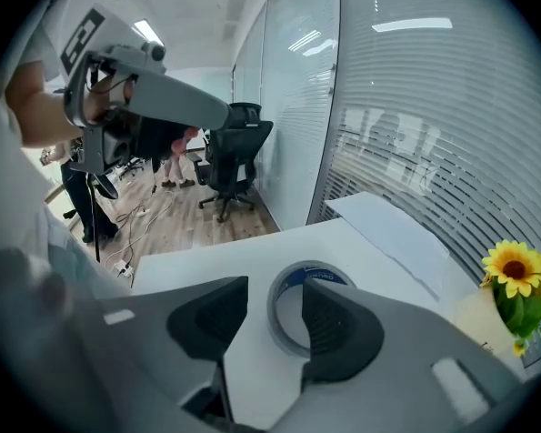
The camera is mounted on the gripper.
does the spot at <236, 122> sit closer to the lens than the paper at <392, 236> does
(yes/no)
No
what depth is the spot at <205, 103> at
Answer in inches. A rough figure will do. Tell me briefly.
From where the picture was taken, the spot at <205, 103> is about 3in away.
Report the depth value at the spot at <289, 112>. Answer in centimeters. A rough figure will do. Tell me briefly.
The spot at <289, 112> lies at roughly 73cm from the camera.
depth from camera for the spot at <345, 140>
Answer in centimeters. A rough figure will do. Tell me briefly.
The spot at <345, 140> sits 44cm from the camera.
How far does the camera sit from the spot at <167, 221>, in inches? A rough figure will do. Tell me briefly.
Seen from the camera, the spot at <167, 221> lies at a depth of 52in.
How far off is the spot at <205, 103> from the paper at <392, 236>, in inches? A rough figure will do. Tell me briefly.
The Euclidean distance from the paper at <392, 236> to the spot at <205, 103> measures 14in.
